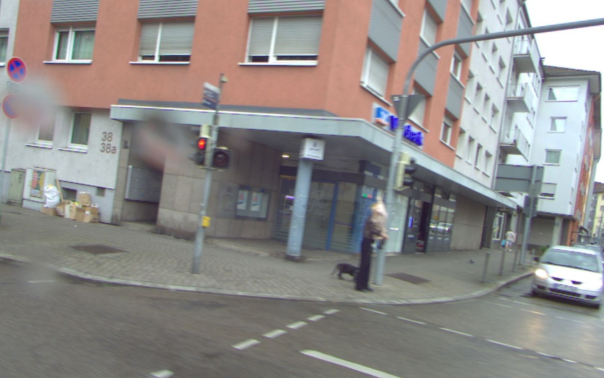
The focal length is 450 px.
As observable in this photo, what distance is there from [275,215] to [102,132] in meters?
6.36

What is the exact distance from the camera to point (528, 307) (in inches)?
479

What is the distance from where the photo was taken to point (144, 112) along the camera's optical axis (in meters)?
13.0

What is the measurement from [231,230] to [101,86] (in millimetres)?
6071

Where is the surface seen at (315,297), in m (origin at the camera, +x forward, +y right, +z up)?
(9.07, 0.27, -2.11)

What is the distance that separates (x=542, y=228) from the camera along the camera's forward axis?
4790 centimetres

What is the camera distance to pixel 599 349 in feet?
27.1

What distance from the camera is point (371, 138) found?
36.8 feet

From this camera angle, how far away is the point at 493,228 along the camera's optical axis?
110 ft

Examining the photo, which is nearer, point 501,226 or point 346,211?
point 346,211

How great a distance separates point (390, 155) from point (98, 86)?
9.35m

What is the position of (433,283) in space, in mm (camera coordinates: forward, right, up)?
(13297, 3776, -2634)

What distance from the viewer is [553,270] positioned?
44.6 feet

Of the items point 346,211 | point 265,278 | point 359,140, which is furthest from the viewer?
point 346,211

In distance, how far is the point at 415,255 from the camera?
19909mm

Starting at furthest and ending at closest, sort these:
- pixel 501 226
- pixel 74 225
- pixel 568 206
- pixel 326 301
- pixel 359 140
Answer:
pixel 568 206 > pixel 501 226 > pixel 74 225 > pixel 359 140 > pixel 326 301

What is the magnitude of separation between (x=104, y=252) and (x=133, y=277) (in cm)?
203

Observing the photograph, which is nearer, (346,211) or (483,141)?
(346,211)

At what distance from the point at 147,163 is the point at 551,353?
12.2 metres

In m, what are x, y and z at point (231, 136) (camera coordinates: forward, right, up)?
(13.08, -2.08, 1.46)

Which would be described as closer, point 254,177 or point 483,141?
point 254,177

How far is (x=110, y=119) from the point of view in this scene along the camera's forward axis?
46.6 ft

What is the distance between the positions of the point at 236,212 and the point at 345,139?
16.0ft
